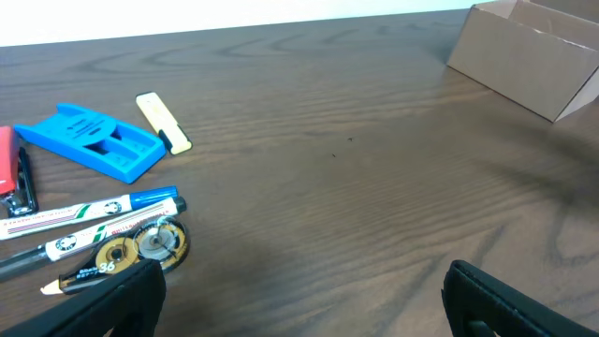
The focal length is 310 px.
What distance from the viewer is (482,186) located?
0.33m

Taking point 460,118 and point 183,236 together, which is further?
point 460,118

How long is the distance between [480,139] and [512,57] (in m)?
0.16

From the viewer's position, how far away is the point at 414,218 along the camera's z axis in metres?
0.29

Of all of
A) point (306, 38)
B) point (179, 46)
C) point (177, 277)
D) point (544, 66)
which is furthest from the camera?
point (306, 38)

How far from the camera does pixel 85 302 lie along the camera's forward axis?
6.6cm

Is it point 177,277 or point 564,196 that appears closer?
point 177,277

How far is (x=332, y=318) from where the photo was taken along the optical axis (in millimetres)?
218

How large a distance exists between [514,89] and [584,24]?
0.474ft

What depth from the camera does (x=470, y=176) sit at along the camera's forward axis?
336mm

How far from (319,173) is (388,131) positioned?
12.2 centimetres

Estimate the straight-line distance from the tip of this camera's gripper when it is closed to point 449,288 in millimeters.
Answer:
47

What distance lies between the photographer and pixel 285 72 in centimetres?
46.6

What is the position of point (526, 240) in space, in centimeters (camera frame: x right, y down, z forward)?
(21.0, 6.7, 28.1)

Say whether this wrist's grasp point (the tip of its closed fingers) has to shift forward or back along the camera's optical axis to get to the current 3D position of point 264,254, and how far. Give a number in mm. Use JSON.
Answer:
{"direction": "forward", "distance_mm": 154}

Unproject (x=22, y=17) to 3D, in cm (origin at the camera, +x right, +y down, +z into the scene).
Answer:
(-41.2, -22.4, 44.6)

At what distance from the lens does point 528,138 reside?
0.40 m

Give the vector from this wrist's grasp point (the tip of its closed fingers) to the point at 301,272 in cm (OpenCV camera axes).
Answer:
(0.1, 4.9, 14.5)

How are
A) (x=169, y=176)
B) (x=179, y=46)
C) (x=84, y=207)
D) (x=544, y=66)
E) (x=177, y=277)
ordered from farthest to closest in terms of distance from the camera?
(x=179, y=46), (x=544, y=66), (x=169, y=176), (x=84, y=207), (x=177, y=277)

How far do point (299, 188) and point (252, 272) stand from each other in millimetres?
97

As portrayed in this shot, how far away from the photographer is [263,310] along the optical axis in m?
0.22

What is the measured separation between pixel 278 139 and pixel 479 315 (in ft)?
0.96

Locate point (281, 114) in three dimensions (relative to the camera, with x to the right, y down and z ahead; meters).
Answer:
(-0.026, -0.069, 0.387)

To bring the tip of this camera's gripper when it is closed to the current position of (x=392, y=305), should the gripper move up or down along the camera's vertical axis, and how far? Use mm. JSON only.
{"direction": "down", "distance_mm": 69}

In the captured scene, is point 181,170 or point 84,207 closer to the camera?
point 84,207

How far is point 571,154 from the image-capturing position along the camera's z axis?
0.38 m

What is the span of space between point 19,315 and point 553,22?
74.3 centimetres
